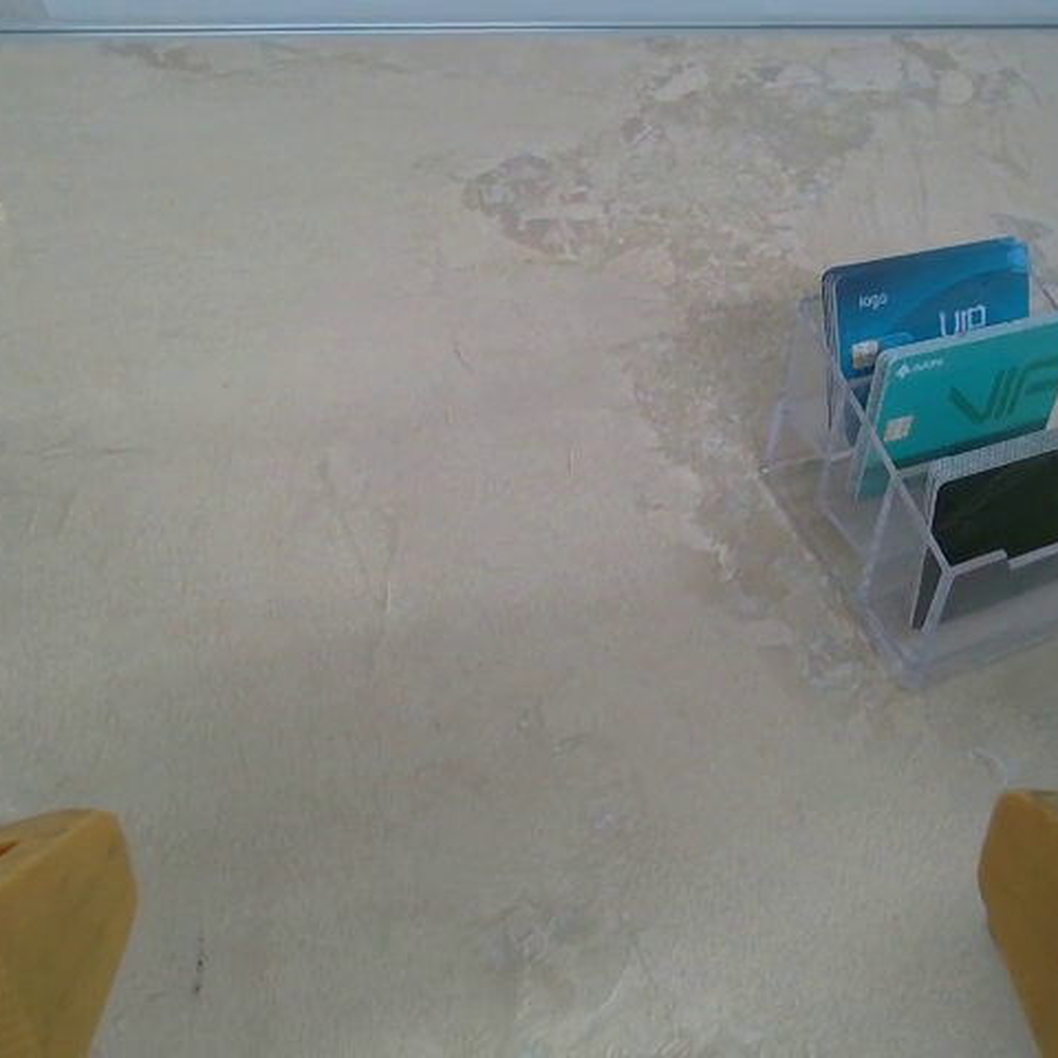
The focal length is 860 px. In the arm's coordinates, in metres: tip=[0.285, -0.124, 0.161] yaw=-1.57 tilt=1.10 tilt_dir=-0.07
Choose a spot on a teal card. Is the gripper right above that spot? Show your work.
Teal card: pixel (977, 384)
Going straight down, the gripper lands at: (462, 1016)
Error right in the picture ≈ 0.158 m
Error up in the picture ≈ 0.183 m
Picture right, in the arm's axes = (cos(yaw), sin(yaw)) = (cos(-1.57), sin(-1.57)) = (0.001, -1.000)
Picture up, in the arm's axes = (-sin(yaw), cos(yaw)) = (1.000, 0.001)
Move = error right × picture right + error up × picture up = 0.158 × (0.001, -1.000) + 0.183 × (1.000, 0.001) = (0.183, -0.158) m
New position = tip + move = (0.285, -0.124) + (0.183, -0.158) = (0.468, -0.282) m
Length of the move = √(0.183² + (-0.158)²) = 0.242 m
Lined up (within 0.02 m)? 0.242 ≥ 0.02, so no
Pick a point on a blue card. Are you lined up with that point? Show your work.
Blue card: pixel (933, 309)
Going straight down, the gripper lands at: (462, 1016)
Error right in the picture ≈ 0.144 m
Error up in the picture ≈ 0.206 m
Picture right, in the arm's axes = (cos(yaw), sin(yaw)) = (cos(-1.57), sin(-1.57)) = (0.001, -1.000)
Picture up, in the arm's axes = (-sin(yaw), cos(yaw)) = (1.000, 0.001)
Move = error right × picture right + error up × picture up = 0.144 × (0.001, -1.000) + 0.206 × (1.000, 0.001) = (0.206, -0.144) m
New position = tip + move = (0.285, -0.124) + (0.206, -0.144) = (0.491, -0.268) m
Length of the move = √(0.206² + (-0.144)²) = 0.251 m
Lined up (within 0.02 m)? 0.251 ≥ 0.02, so no
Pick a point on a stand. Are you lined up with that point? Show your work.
Stand: pixel (1021, 585)
Going straight down, the gripper lands at: (462, 1016)
Error right in the picture ≈ 0.180 m
Error up in the picture ≈ 0.129 m
Picture right, in the arm's axes = (cos(yaw), sin(yaw)) = (cos(-1.57), sin(-1.57)) = (0.001, -1.000)
Picture up, in the arm's axes = (-sin(yaw), cos(yaw)) = (1.000, 0.001)
Move = error right × picture right + error up × picture up = 0.180 × (0.001, -1.000) + 0.129 × (1.000, 0.001) = (0.129, -0.180) m
New position = tip + move = (0.285, -0.124) + (0.129, -0.180) = (0.414, -0.304) m
Length of the move = √(0.129² + (-0.180)²) = 0.221 m
Lined up (within 0.02 m)? 0.221 ≥ 0.02, so no
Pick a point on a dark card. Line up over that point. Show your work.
Dark card: pixel (1023, 519)
Going straight down, the gripper lands at: (462, 1016)
Error right in the picture ≈ 0.172 m
Error up in the picture ≈ 0.141 m
Picture right, in the arm's axes = (cos(yaw), sin(yaw)) = (cos(-1.57), sin(-1.57)) = (0.001, -1.000)
Picture up, in the arm's axes = (-sin(yaw), cos(yaw)) = (1.000, 0.001)
Move = error right × picture right + error up × picture up = 0.172 × (0.001, -1.000) + 0.141 × (1.000, 0.001) = (0.141, -0.172) m
New position = tip + move = (0.285, -0.124) + (0.141, -0.172) = (0.426, -0.296) m
Length of the move = √(0.141² + (-0.172)²) = 0.222 m
Already lined up (within 0.02 m)? 0.222 ≥ 0.02, so no
